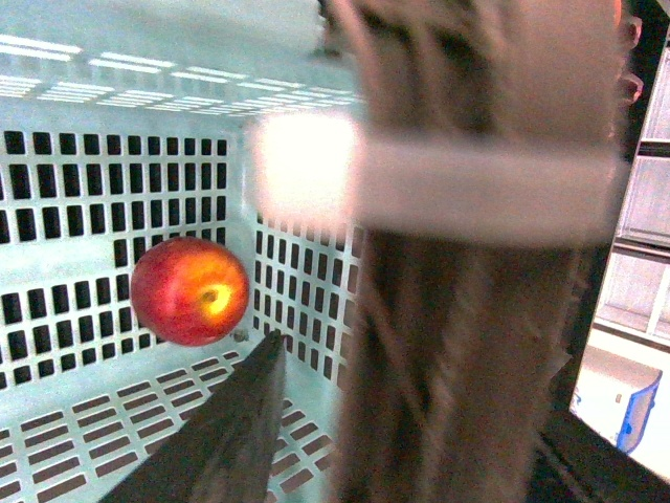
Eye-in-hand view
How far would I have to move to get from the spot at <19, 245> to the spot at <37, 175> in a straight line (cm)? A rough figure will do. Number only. 4
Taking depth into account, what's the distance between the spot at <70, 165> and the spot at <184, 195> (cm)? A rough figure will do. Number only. 7
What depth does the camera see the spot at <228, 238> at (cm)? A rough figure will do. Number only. 34
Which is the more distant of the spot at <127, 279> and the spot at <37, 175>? spot at <127, 279>
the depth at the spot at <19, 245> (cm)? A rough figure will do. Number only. 25
